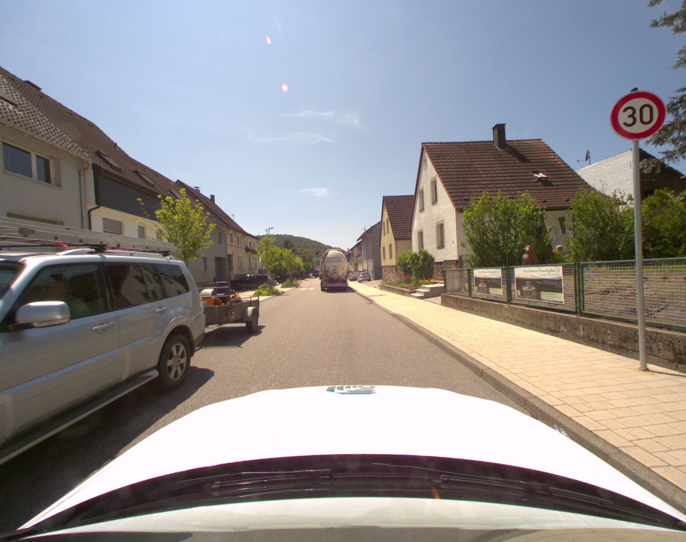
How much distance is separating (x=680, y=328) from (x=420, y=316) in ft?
19.0

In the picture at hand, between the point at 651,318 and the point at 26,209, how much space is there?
18.1 metres

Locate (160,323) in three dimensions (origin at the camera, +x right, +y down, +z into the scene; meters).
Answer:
(-2.31, 0.66, 3.87)

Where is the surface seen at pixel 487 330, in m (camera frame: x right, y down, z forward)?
(3.17, 1.28, 6.55)

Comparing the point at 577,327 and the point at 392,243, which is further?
the point at 392,243

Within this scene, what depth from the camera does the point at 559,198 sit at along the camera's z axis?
1498cm

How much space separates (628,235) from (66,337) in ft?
50.9

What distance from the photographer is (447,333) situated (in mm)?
6556

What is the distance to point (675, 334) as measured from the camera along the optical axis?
143 inches

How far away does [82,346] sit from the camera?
2.72 m

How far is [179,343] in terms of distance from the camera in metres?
4.28

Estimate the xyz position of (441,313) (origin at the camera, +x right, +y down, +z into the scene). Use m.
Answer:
(3.10, 1.31, 9.37)

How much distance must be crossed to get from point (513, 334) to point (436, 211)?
1295 centimetres

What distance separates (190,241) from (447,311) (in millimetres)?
9461

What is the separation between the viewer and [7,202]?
10.9m

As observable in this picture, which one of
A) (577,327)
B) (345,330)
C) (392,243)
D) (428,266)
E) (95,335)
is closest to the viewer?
(95,335)

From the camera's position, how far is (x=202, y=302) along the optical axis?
5108 millimetres

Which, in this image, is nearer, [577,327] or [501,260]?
[577,327]

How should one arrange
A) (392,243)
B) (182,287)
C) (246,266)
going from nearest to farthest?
(182,287)
(392,243)
(246,266)

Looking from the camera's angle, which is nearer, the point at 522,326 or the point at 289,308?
the point at 522,326

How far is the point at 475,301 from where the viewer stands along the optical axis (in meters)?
8.73

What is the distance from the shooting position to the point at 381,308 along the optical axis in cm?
1272

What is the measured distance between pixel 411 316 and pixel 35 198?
15.0 metres
